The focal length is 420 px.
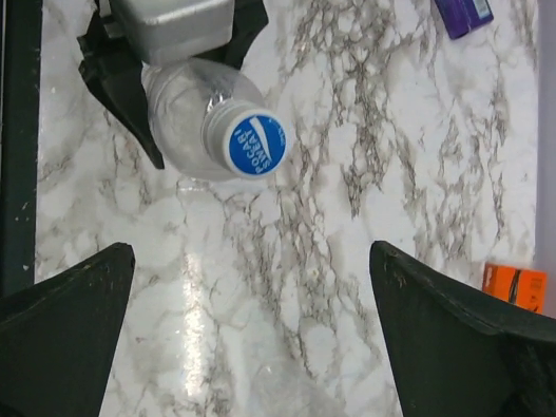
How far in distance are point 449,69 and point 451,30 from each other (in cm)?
5.4

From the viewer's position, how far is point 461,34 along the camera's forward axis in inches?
22.82

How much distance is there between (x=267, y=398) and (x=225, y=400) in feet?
0.176

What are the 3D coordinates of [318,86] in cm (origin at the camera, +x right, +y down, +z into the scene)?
(5.2, -15.8, 53.1)

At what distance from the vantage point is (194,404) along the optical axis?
0.490 m

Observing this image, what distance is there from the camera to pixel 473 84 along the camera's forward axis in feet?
2.016

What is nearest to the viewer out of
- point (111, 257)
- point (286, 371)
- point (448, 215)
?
point (111, 257)

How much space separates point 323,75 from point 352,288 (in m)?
0.282

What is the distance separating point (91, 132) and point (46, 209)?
0.311ft

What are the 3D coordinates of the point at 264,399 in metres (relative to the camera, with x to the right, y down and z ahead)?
(-0.017, 0.237, 0.519)

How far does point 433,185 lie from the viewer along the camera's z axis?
594mm

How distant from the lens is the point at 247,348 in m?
0.510

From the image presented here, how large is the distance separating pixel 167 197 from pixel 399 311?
1.289 ft

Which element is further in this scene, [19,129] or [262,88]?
[262,88]

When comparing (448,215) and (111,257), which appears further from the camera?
(448,215)

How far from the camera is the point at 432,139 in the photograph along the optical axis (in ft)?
1.941

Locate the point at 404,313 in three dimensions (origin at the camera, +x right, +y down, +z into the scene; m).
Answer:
(0.034, 0.028, 0.114)

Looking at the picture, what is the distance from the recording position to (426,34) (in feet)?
1.920

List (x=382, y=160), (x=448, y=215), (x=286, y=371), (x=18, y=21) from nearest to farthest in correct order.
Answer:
1. (x=18, y=21)
2. (x=286, y=371)
3. (x=382, y=160)
4. (x=448, y=215)

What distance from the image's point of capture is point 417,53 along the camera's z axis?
58.1 cm

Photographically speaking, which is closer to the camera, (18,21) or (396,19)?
(18,21)

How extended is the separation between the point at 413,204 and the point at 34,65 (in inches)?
19.58

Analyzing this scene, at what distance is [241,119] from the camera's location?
0.158 m
